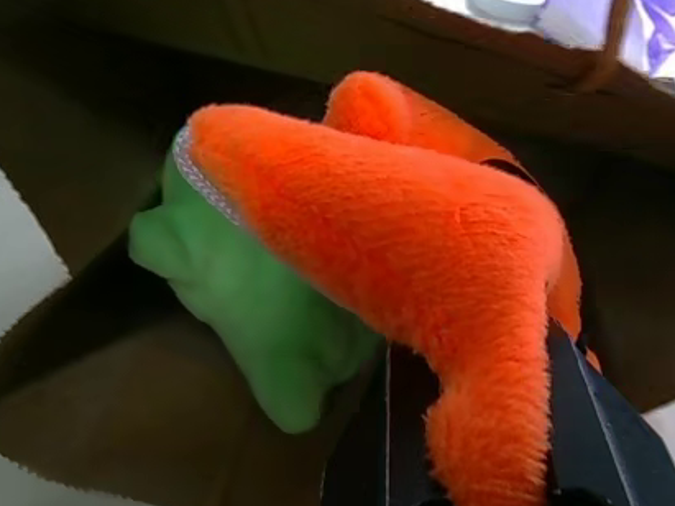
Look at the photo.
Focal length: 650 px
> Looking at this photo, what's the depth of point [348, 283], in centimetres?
Roughly 7.4 cm
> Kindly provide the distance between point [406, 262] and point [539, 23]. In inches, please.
Roughly 19.2 in
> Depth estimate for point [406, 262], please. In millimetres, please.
Roughly 69 mm
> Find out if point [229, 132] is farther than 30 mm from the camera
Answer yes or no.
Yes
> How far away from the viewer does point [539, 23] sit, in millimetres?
Roughly 497 mm
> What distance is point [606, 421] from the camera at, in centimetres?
Roughly 6.2 cm
